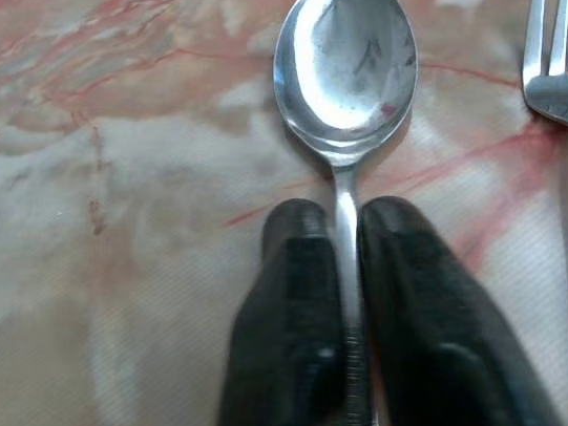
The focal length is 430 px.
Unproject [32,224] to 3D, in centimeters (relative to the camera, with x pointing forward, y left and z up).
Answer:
(13.1, 7.9, -0.4)

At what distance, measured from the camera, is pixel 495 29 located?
0.437 ft

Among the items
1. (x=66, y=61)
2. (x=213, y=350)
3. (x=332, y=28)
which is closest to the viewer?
(x=213, y=350)

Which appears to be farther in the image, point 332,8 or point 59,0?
point 59,0

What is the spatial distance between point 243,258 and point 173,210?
1.10 inches

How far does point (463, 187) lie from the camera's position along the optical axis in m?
0.109

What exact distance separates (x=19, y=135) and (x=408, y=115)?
0.447ft

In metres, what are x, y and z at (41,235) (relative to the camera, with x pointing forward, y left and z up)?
(0.128, 0.075, -0.007)

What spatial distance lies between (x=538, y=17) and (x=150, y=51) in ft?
0.439

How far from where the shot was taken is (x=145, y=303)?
0.111 m

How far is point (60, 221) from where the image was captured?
0.130 meters

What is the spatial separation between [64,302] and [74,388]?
0.079 ft

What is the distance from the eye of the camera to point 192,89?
147mm

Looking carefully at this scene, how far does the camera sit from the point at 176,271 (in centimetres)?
11.4

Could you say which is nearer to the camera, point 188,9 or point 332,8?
point 332,8

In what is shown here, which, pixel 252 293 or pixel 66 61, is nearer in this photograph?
pixel 252 293

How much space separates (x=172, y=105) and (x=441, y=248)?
10.4 centimetres

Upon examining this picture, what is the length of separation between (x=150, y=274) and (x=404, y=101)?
88 mm

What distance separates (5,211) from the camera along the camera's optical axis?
0.136 metres

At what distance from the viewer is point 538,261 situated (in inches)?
3.75

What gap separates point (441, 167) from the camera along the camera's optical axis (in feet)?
0.370

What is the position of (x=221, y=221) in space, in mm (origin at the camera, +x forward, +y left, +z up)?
(119, 18, -3)

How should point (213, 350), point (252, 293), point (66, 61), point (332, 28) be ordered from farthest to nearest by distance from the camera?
point (66, 61), point (332, 28), point (213, 350), point (252, 293)
